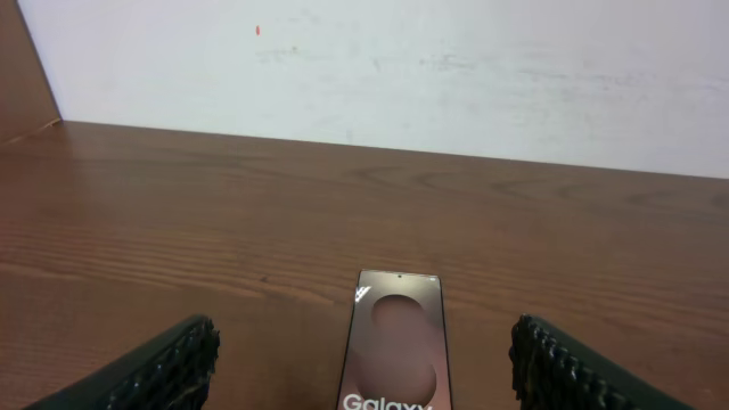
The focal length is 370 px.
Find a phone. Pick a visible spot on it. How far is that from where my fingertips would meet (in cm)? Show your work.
Where the fingertips would meet: pixel (363, 336), depth ≈ 9.5 cm
Phone: pixel (395, 377), depth ≈ 25.6 cm
Ahead = object depth - fingertip depth = 25.6 - 9.5 = 16.1 cm
Right of the fingertips ≈ 2.1 cm
Down from the fingertips ≈ 8.6 cm
Straight-line distance = √(ahead² + right² + down²) = √(16.1² + 2.1² + 8.6²) = 18.4 cm
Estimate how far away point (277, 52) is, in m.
0.554
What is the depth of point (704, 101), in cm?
55.5
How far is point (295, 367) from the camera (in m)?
0.266
